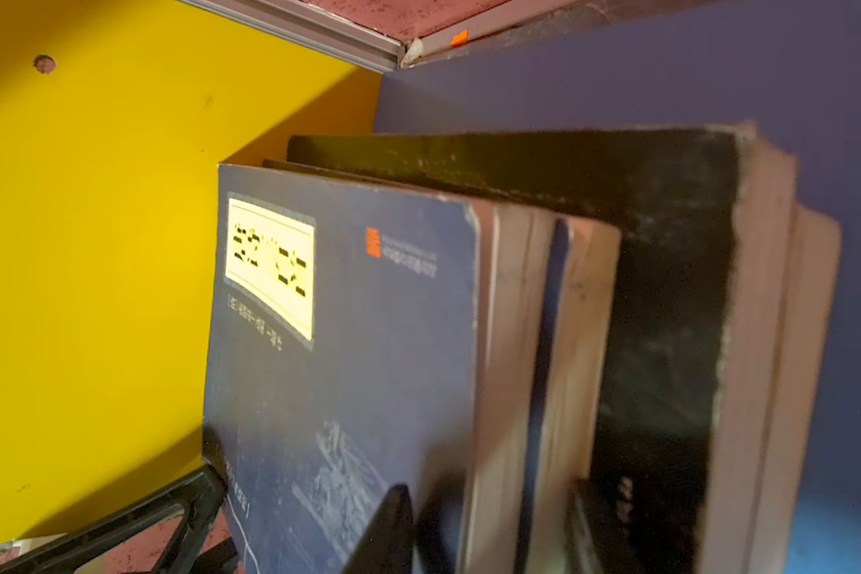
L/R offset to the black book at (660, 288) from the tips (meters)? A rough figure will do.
0.03 m right
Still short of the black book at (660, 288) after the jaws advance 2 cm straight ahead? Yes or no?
no
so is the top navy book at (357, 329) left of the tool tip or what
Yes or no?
yes
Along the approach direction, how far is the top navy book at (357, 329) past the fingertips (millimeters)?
about 32 mm
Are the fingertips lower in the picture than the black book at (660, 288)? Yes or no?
yes
